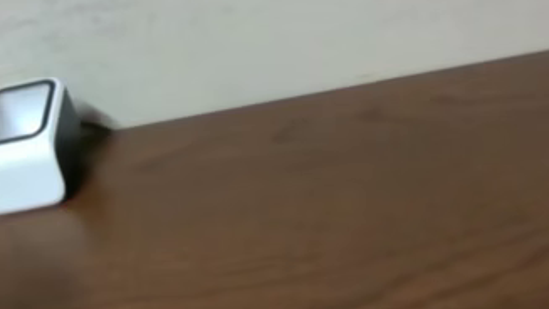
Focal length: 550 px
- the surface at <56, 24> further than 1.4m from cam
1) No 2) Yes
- 1
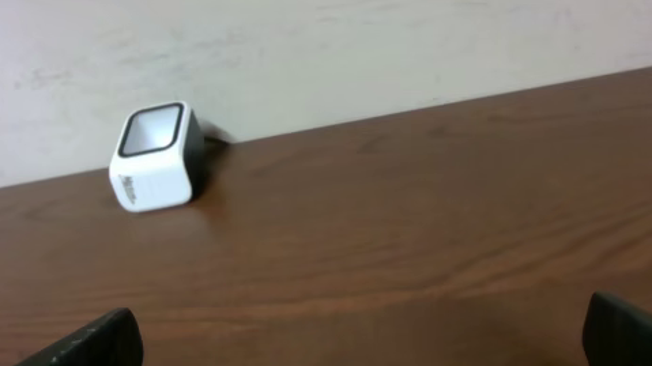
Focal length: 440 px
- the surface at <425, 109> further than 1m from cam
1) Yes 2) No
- 2
